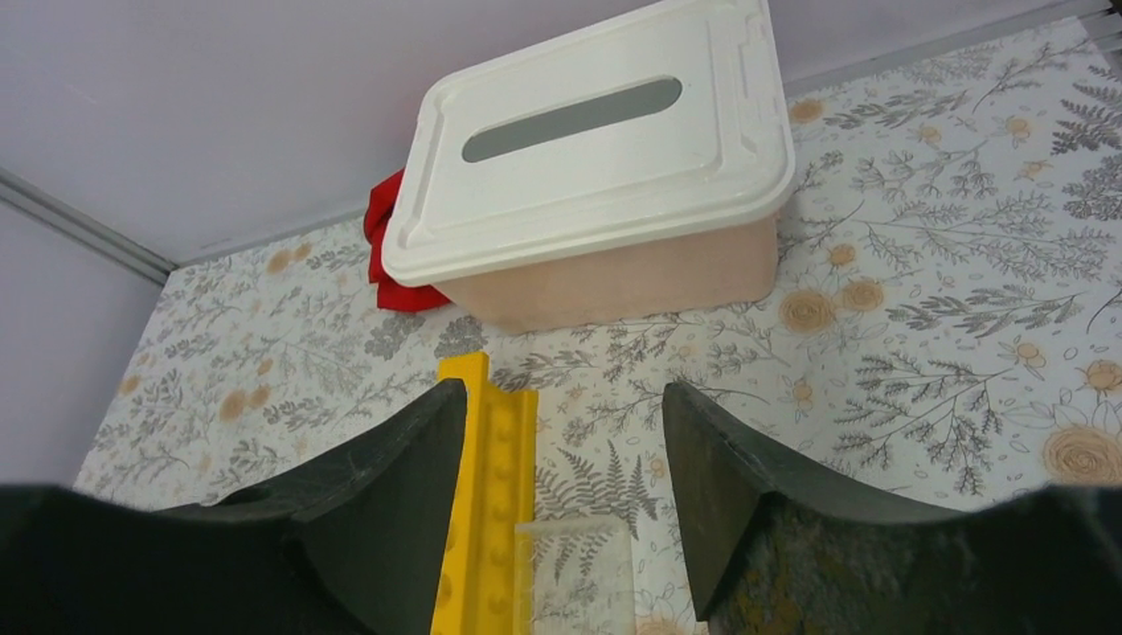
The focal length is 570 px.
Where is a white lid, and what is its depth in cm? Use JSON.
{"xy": [683, 171], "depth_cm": 34.5}
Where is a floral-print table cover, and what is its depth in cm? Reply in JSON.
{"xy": [921, 363], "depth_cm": 38.6}
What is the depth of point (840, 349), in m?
0.412
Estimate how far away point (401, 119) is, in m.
0.618
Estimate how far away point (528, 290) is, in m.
0.439
